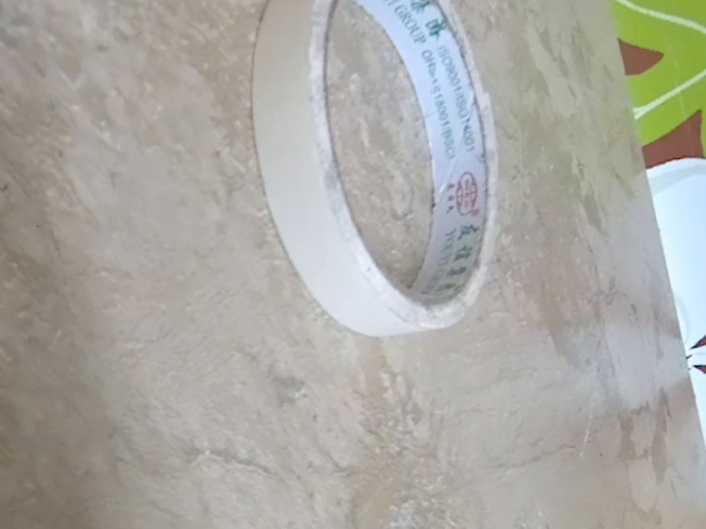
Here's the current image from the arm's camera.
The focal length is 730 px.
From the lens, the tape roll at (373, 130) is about 22 centimeters away.
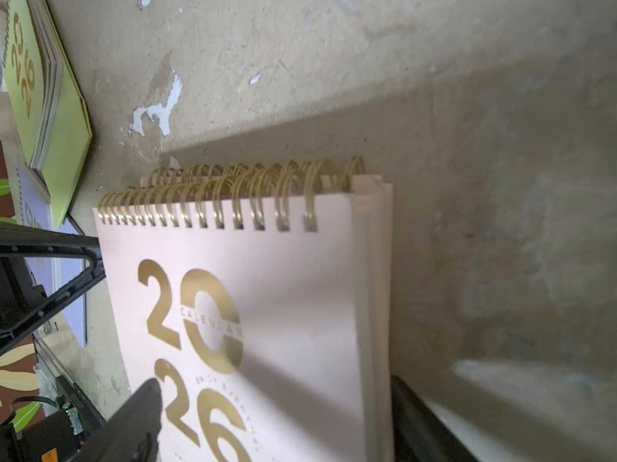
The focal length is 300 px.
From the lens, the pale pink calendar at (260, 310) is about 9 centimeters away.
